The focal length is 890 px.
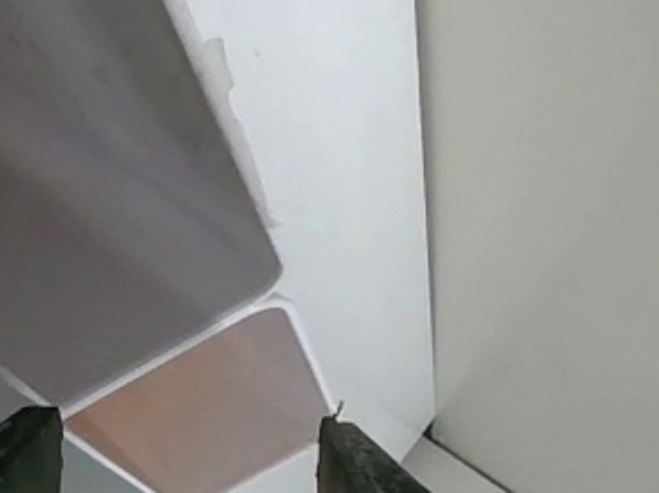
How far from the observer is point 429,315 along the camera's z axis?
796mm

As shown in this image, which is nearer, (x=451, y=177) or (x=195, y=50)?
(x=195, y=50)

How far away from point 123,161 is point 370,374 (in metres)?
0.60

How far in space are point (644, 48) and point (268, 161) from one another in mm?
168

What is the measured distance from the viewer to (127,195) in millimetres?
177

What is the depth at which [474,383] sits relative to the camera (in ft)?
2.84

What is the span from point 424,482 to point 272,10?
0.81 metres

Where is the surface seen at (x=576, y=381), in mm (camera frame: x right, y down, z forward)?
(189, 105, 706)

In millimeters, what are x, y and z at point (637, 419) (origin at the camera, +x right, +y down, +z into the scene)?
(228, 130, 684)

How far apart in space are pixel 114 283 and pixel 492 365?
65.7cm

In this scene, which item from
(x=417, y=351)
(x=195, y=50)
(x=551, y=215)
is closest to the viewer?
(x=195, y=50)

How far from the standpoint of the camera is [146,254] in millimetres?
175

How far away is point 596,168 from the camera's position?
48.6cm

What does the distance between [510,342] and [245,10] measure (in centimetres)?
45.5

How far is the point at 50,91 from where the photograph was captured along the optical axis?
0.16 meters

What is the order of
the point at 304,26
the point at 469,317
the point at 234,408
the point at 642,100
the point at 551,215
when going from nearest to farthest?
1. the point at 234,408
2. the point at 304,26
3. the point at 642,100
4. the point at 551,215
5. the point at 469,317

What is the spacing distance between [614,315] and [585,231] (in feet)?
0.27

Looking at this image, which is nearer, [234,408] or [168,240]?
[168,240]

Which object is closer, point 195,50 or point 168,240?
point 195,50

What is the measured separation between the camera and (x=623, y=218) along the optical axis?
0.50 metres

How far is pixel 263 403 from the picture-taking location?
255 mm

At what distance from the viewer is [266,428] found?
25.4 cm

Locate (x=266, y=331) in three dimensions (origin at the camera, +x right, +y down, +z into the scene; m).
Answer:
(-0.015, 0.019, 0.202)
